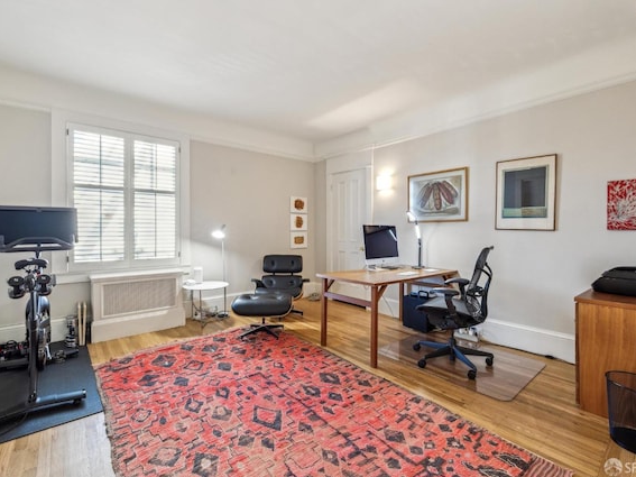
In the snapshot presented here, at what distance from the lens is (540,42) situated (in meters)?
2.64

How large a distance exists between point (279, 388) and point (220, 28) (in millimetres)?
2859

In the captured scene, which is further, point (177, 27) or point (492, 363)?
point (492, 363)

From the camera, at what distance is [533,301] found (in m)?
3.25

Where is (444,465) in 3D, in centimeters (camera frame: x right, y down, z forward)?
(67, 121, 169)

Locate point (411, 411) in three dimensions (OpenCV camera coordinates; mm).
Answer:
(640, 1189, 2184)

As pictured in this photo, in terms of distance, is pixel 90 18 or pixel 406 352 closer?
pixel 90 18

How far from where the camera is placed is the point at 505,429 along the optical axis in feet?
6.55

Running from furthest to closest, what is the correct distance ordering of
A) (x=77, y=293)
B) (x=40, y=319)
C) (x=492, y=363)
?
(x=77, y=293), (x=492, y=363), (x=40, y=319)

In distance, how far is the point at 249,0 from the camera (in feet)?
7.19

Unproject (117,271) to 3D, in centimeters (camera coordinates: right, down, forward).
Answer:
(-242, 39, 385)

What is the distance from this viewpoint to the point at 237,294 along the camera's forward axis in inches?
192

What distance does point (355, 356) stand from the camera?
313cm

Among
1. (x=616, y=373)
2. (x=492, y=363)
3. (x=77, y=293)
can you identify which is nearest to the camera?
(x=616, y=373)

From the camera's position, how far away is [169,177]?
4265 millimetres

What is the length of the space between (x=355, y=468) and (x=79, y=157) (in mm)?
4093

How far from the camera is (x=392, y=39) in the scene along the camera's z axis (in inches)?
103

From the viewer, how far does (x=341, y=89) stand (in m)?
3.58

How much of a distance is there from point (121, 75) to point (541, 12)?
3756 millimetres

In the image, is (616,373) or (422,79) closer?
(616,373)

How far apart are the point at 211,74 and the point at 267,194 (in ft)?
7.29

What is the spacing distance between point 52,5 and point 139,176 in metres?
2.01

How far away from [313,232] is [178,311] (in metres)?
2.70
